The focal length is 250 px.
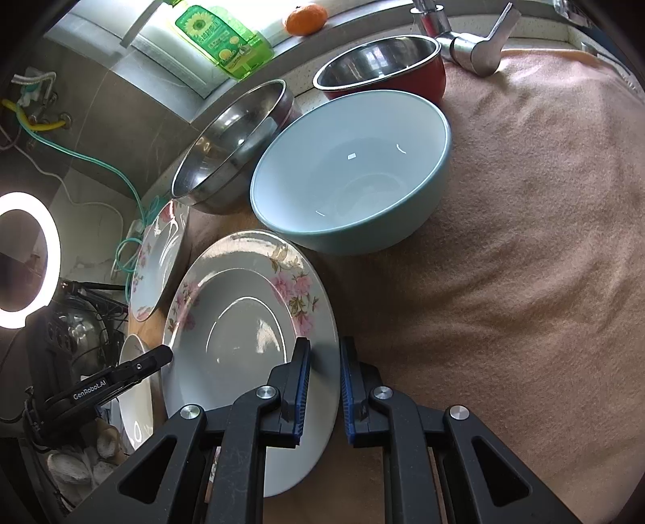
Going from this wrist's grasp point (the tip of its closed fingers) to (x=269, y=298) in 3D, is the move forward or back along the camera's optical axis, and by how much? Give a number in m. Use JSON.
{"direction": "forward", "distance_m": 0.036}

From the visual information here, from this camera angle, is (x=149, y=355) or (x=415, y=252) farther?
(x=149, y=355)

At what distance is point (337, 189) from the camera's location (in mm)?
146

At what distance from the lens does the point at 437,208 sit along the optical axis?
135 mm

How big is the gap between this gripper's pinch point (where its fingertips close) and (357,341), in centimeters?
2.0

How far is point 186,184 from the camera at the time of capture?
0.210 m

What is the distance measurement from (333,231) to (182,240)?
0.207m

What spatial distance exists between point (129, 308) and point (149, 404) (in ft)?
0.632

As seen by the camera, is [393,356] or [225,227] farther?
[225,227]

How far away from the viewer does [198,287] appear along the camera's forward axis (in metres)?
0.203

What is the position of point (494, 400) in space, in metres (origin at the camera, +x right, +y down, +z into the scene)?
(0.085, 0.059, 0.091)

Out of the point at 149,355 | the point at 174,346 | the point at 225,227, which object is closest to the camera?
the point at 149,355

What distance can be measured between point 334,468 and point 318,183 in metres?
0.177

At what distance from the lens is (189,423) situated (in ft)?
0.198

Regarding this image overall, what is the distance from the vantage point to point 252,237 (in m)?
0.171

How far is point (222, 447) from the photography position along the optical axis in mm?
52

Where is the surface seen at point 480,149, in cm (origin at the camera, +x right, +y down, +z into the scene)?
(10.6, -8.9, 12.8)

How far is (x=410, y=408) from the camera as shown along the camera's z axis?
69mm

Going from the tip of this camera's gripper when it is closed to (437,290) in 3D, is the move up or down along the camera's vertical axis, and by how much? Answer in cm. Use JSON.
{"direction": "up", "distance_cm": 3.1}

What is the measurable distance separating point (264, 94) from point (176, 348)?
0.849ft

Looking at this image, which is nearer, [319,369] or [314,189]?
[319,369]

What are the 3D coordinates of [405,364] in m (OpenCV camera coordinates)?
(0.043, 0.044, 0.122)

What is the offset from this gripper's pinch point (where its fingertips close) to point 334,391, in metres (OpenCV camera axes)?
(0.004, 0.016, -0.020)

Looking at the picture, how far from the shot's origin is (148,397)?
0.817 feet

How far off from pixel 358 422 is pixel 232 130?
279mm

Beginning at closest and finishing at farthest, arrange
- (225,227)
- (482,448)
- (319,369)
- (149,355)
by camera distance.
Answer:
(482,448), (319,369), (149,355), (225,227)

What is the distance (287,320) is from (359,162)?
0.351 feet
